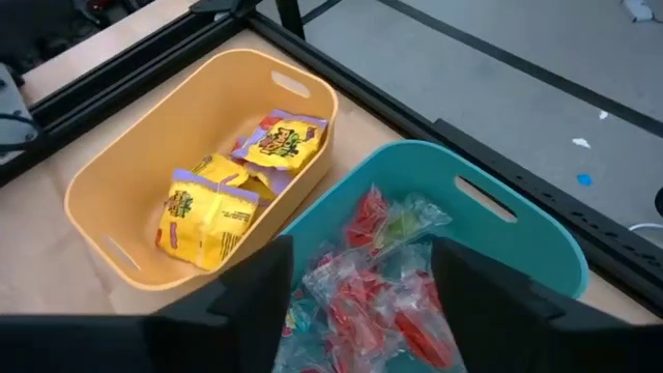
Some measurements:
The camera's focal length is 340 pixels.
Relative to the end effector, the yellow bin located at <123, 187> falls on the left.
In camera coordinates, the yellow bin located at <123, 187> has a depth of 29.0 centimetres.
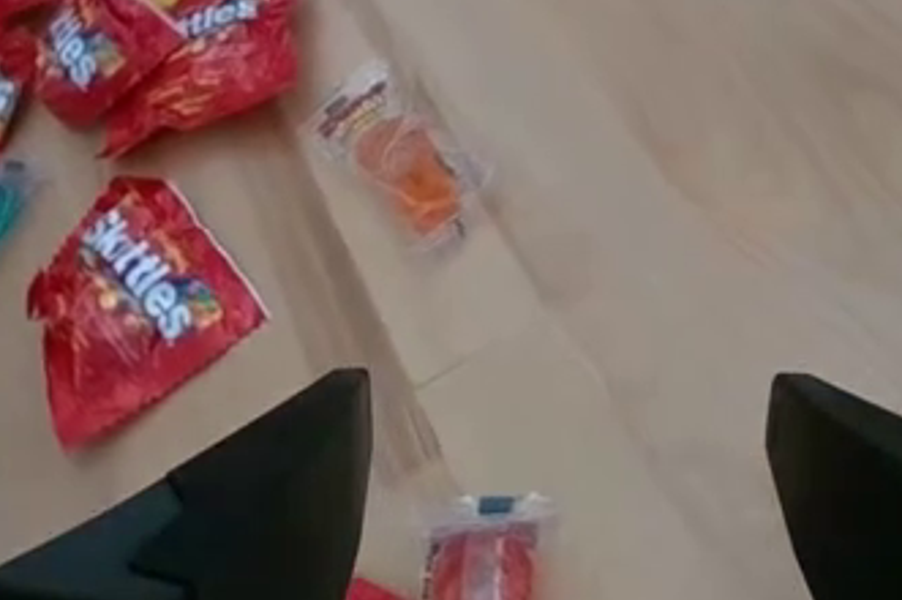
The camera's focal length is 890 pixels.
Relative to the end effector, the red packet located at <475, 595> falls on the left.
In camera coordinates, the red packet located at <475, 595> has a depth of 20.8 centimetres.
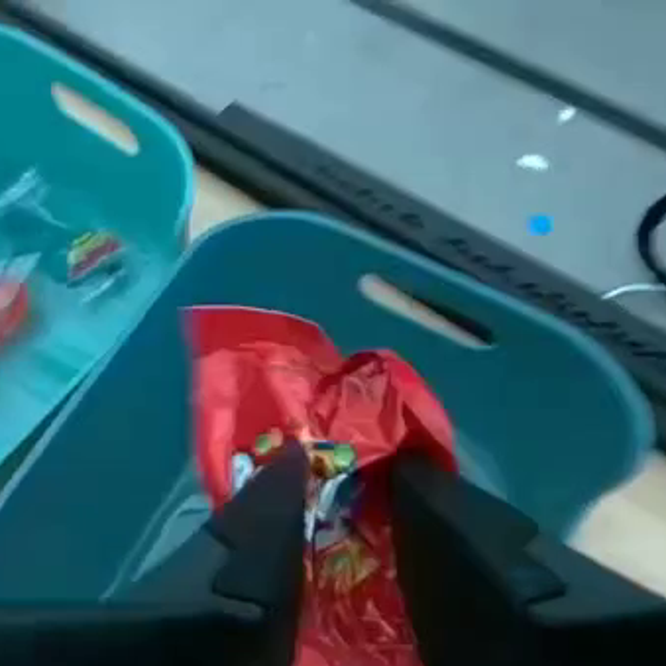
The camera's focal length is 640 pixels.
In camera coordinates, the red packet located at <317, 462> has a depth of 10.2 centimetres.
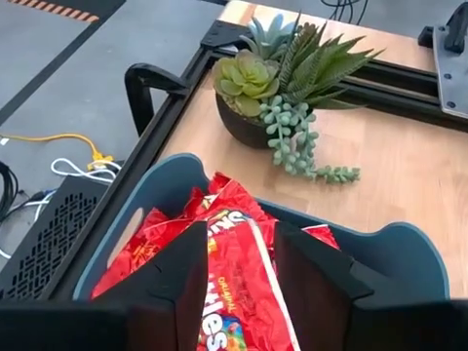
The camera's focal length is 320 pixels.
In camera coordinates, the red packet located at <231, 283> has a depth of 16.4 centimetres.
